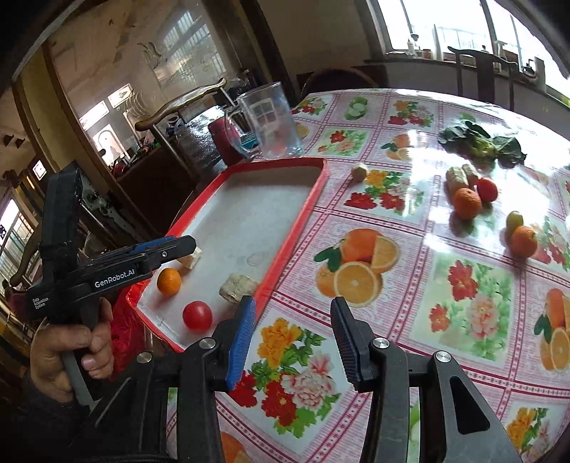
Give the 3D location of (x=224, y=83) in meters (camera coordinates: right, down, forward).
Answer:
(-0.289, -0.708, 0.739)

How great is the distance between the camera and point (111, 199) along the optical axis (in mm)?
882

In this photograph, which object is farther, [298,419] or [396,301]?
[396,301]

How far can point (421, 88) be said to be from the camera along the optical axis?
100.7 cm

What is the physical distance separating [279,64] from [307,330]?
1.91 metres

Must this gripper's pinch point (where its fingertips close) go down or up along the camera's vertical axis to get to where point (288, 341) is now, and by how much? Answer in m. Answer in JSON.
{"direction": "down", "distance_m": 0.047}

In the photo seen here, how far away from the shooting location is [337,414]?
0.12m

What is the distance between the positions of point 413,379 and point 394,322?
105mm

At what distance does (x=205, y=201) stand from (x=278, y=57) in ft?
5.53

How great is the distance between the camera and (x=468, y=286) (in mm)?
149

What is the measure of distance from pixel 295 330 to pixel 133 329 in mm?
567

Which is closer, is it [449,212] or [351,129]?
[449,212]

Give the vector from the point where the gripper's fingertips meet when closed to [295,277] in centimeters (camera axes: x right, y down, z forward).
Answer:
(0.3, -0.4, 9.2)

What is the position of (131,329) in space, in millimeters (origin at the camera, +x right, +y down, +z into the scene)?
(-461, 245, 477)

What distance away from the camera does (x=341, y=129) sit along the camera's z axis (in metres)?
0.40

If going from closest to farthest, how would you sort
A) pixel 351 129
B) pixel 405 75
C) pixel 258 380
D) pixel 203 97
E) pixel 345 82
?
1. pixel 258 380
2. pixel 351 129
3. pixel 203 97
4. pixel 405 75
5. pixel 345 82

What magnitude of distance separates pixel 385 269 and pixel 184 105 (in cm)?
85.0

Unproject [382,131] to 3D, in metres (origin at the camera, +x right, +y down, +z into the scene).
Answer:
(0.175, -0.217, 0.354)

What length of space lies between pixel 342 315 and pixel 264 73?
5.820ft

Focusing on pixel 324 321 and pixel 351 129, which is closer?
pixel 324 321

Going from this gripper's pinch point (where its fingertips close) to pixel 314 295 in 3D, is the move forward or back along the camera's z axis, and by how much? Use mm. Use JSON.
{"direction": "forward", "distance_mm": 71}

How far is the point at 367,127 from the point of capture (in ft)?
1.23

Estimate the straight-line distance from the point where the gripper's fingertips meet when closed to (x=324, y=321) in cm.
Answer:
6.5

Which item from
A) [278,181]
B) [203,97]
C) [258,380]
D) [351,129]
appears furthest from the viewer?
[203,97]

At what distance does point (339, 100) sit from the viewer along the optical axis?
435 mm

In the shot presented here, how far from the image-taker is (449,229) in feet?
0.64

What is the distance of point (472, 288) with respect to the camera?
14.6cm
